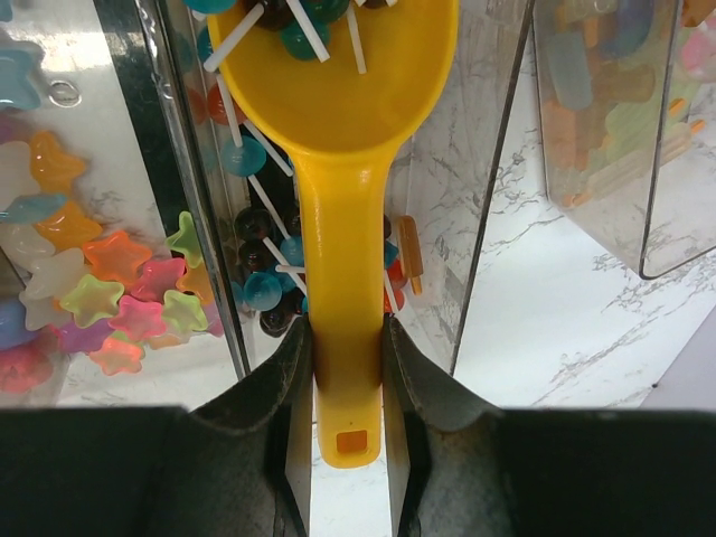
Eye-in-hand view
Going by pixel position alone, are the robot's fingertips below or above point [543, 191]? below
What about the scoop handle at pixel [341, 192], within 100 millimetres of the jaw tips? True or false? true
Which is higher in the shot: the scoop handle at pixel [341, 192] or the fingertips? the scoop handle at pixel [341, 192]
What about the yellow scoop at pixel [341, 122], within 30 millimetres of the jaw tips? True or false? false
